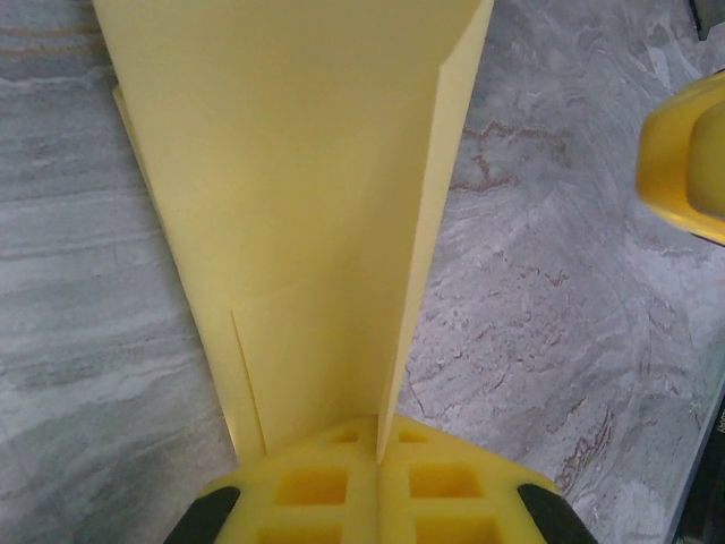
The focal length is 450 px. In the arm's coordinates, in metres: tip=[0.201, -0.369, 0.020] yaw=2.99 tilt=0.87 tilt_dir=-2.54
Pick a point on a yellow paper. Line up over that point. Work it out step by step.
Yellow paper: pixel (296, 127)
Where the gripper would land: (358, 434)
Gap right in the image ≈ -0.026 m
Gap up in the image ≈ 0.057 m
Image right, in the arm's axes = (cos(yaw), sin(yaw)) = (cos(2.99), sin(2.99)) = (-0.989, 0.151)
Image up, in the arm's axes = (-sin(yaw), cos(yaw)) = (-0.151, -0.989)
Move = gap right * image right + gap up * image up = -0.026 * (-0.989, 0.151) + 0.057 * (-0.151, -0.989) = (0.017, -0.060) m
Target = tip + move = (0.201, -0.369) + (0.017, -0.060) = (0.218, -0.429) m
Distance to move = sqrt(0.017^2 + (-0.060)^2) = 0.062 m
Already lined up (within 0.02 m)? 0.062 >= 0.02, so no
